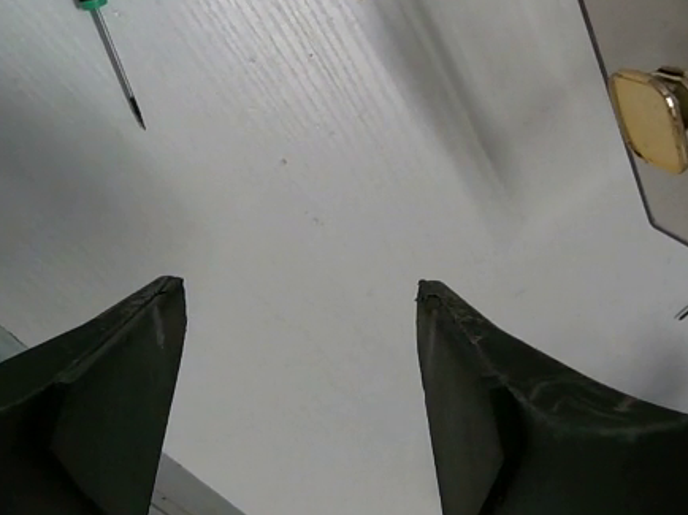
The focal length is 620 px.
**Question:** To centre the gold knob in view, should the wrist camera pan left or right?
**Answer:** right

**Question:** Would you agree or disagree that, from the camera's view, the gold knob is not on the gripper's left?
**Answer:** agree

